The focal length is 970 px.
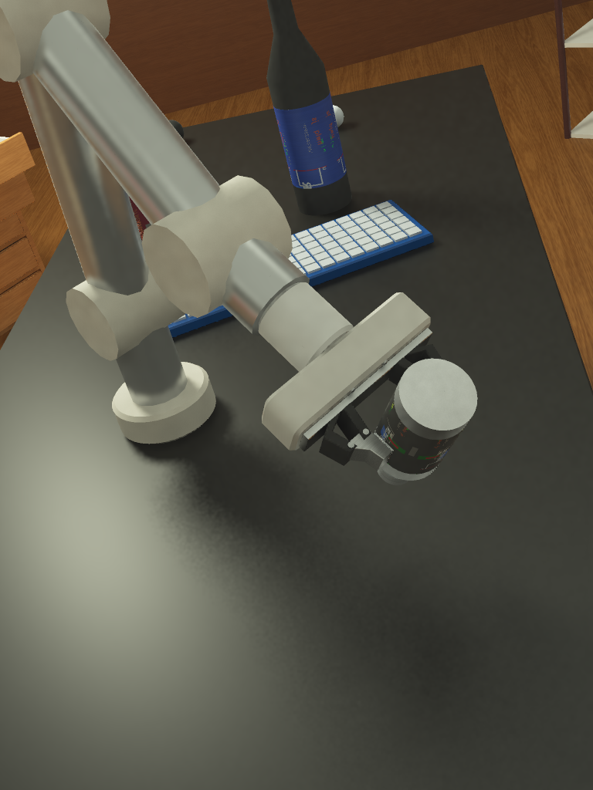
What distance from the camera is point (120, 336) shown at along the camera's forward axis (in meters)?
0.890

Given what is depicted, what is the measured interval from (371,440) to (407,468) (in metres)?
0.035

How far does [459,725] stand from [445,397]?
214 millimetres

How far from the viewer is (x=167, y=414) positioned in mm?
948

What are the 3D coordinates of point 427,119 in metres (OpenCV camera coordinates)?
(0.205, -0.430, 1.519)

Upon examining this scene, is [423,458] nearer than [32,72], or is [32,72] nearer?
[423,458]

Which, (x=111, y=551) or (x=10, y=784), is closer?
(x=10, y=784)

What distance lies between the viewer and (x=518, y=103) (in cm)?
322.7

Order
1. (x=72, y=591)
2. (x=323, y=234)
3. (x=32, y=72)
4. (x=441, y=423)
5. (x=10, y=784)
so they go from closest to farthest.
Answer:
(x=441, y=423) → (x=10, y=784) → (x=32, y=72) → (x=72, y=591) → (x=323, y=234)

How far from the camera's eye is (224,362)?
1.067m

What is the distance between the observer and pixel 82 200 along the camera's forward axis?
828 millimetres

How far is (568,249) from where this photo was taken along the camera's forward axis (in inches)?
93.56

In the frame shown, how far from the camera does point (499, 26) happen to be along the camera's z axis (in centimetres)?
395.6

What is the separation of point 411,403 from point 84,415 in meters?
0.511

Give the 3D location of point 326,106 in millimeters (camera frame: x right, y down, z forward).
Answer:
(38, -371, 1251)

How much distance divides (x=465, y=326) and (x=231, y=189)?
1.227ft

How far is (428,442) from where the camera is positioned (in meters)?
0.643

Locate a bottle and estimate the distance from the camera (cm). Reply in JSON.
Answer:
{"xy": [425, 418], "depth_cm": 62.8}
